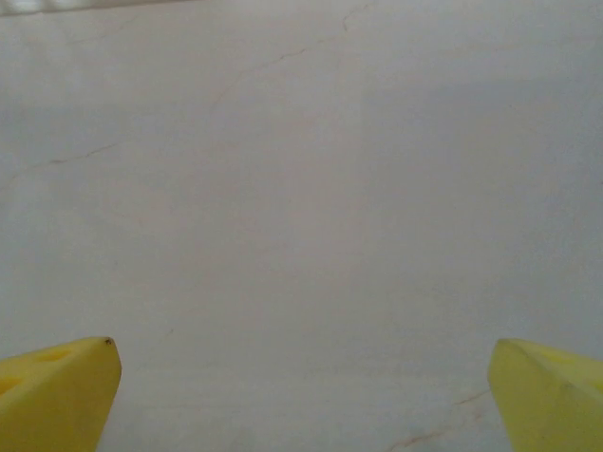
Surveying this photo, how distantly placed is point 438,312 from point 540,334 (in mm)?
43

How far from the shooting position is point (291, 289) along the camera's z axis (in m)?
0.184

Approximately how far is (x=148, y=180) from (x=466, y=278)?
19.4cm

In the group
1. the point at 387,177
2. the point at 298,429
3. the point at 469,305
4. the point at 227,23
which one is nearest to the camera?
the point at 298,429

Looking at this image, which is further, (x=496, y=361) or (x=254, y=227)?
(x=254, y=227)

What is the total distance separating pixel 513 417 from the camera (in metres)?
0.085

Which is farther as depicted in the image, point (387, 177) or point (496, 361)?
point (387, 177)

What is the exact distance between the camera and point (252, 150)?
24.5 centimetres

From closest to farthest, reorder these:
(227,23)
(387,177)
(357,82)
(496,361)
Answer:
(496,361) < (387,177) < (357,82) < (227,23)

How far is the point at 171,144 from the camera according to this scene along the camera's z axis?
0.256 meters

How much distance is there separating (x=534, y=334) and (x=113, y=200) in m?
0.237

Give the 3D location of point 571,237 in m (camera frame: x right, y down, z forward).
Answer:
(0.136, 0.006, 0.187)

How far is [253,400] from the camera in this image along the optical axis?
0.156 metres

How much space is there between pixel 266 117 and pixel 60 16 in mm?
302

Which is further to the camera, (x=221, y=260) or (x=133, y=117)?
(x=133, y=117)

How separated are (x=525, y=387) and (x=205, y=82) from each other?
0.953 feet

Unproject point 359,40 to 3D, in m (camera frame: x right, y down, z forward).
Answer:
(0.048, -0.155, 0.310)

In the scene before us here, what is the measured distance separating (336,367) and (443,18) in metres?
0.307

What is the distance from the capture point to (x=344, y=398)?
154 mm

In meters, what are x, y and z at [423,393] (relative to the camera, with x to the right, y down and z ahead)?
(0.050, 0.068, 0.152)

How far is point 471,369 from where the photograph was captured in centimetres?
15.6

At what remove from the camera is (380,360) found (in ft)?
0.529

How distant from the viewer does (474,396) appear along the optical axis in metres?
0.150
